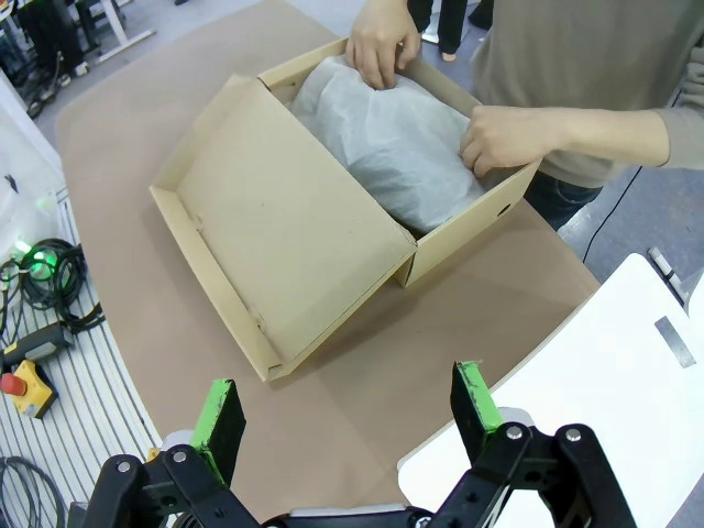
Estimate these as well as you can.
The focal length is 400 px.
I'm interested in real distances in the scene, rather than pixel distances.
The distance separating the point at x=624, y=435 and the point at x=640, y=428 is roughly 0.8 inches.
From the lens, the point at x=102, y=425 is about 22.1 inches away.
The point at x=624, y=435 lies at roughly 11.2 inches from the camera.
The point at x=318, y=219 lies at roughly 16.3 inches from the camera.
